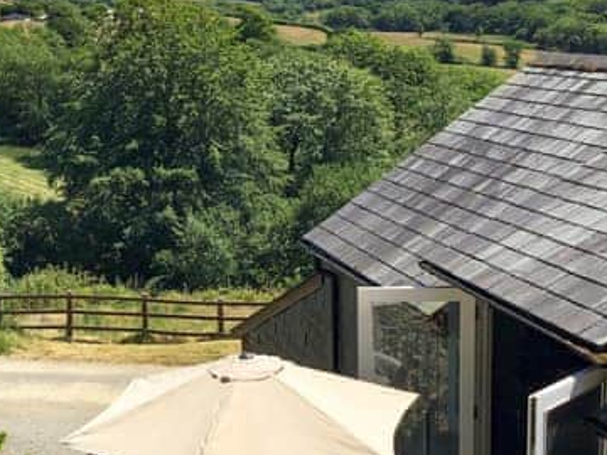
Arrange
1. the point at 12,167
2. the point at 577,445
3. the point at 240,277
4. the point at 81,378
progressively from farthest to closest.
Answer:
1. the point at 12,167
2. the point at 240,277
3. the point at 81,378
4. the point at 577,445

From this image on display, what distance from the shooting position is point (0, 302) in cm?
2264

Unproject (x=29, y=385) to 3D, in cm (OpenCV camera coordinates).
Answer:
(-562, 323, 1881)

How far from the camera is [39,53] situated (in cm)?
6989

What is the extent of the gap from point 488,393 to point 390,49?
170 ft

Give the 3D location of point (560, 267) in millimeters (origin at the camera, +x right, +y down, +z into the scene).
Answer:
(1825, 285, 6692)

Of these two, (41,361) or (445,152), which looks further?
(41,361)

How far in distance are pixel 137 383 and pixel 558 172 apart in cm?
416

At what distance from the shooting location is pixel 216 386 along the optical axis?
19.7 feet

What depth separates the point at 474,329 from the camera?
24.2 ft

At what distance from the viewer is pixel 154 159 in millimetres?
37457

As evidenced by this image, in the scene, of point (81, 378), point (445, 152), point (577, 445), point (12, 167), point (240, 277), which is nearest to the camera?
point (577, 445)

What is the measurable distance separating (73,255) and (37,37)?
4638 centimetres

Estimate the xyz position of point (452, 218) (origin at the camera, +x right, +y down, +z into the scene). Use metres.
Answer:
(1.39, -0.08, 8.82)

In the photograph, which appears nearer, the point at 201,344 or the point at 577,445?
the point at 577,445

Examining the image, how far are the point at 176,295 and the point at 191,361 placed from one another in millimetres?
6187

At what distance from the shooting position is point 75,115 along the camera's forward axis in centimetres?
3907

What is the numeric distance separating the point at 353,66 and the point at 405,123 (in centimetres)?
439

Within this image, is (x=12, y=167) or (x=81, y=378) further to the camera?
(x=12, y=167)

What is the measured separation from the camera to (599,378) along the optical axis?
5615 mm

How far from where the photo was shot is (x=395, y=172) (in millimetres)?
10893

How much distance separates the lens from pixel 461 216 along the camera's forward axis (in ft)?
28.6

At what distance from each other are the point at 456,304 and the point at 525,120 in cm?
334
